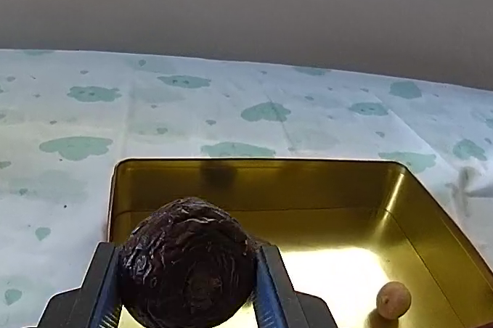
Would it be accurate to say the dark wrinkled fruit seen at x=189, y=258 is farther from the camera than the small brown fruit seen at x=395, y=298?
no

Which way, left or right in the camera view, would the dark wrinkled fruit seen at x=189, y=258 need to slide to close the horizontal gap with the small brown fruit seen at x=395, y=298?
right

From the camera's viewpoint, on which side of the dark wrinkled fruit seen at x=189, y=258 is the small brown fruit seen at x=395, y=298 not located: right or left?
left

